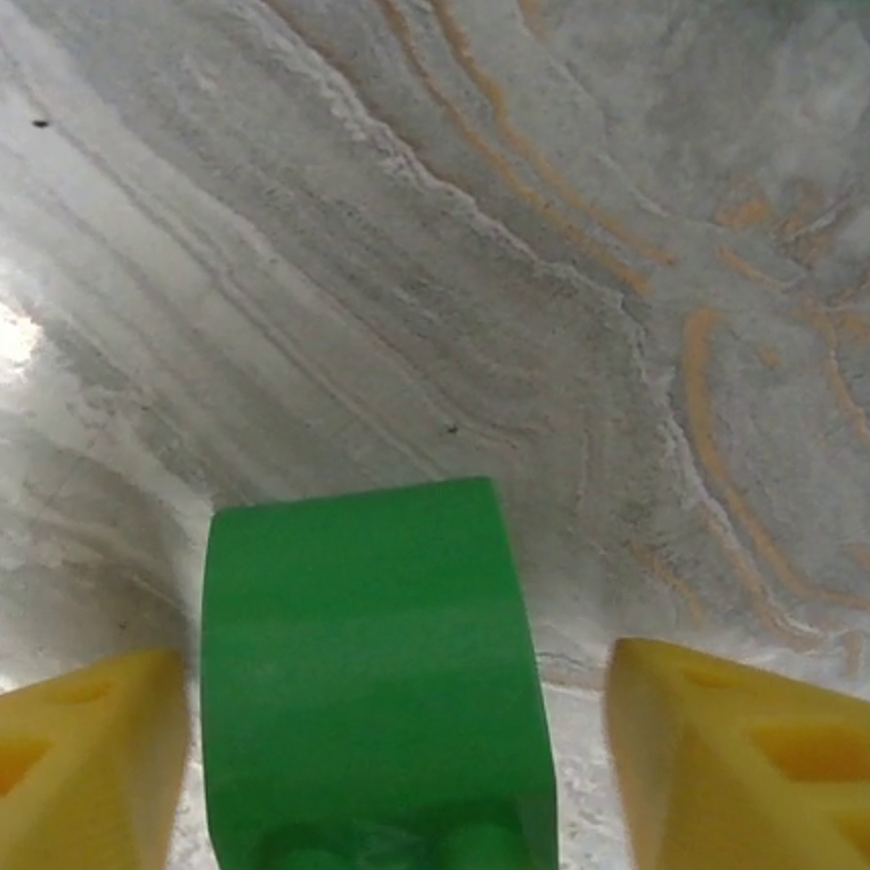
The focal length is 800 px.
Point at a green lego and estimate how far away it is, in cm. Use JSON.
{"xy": [375, 738], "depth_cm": 7.3}
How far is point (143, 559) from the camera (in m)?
0.091
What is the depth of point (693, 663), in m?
0.083
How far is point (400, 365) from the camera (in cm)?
8.4
